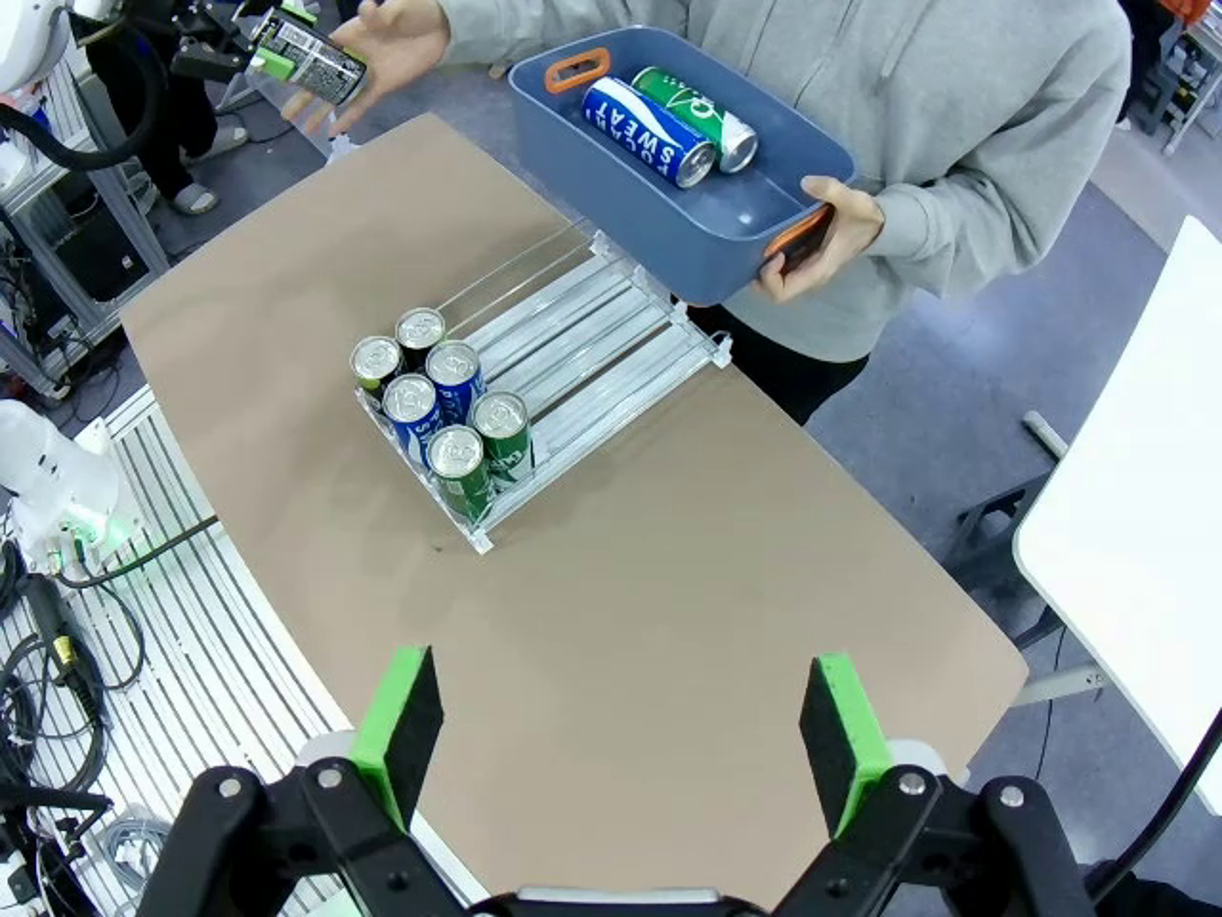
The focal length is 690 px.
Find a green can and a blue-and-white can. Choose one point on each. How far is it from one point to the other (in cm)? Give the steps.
Green can: pixel (455, 449), depth ≈ 60.7 cm
Blue-and-white can: pixel (451, 363), depth ≈ 64.0 cm
Gap in the image plane ≈ 8.5 cm
Depth gap = 64.0 − 60.7 = 3.3 cm
Distance = √(gap in the image plane² + depth gap²) = √(8.5² + 3.3²) = 9.1 cm
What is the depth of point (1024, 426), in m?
1.863
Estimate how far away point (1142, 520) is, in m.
0.773
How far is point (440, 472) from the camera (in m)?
0.601
